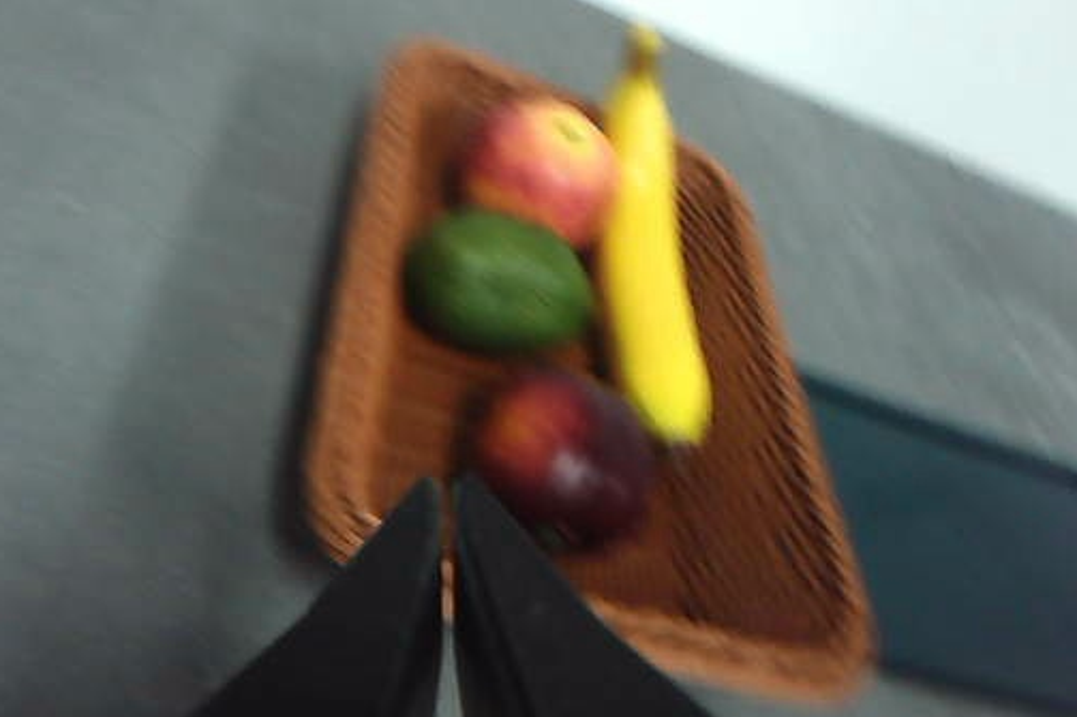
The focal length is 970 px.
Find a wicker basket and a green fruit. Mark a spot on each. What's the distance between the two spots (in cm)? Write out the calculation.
Wicker basket: pixel (739, 591), depth ~ 35.3 cm
Green fruit: pixel (497, 283), depth ~ 37.2 cm
Offset across the image ~ 14.1 cm
Depth offset = 37.2 - 35.3 = 1.9 cm
Distance = sqrt(offset across the image**2 + depth offset**2) = sqrt(14.1**2 + 1.9**2) = 14.2 cm
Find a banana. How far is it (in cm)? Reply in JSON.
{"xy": [639, 262], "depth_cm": 43.1}
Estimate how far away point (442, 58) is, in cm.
46.2
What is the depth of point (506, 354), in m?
0.39
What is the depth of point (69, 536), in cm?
29.1
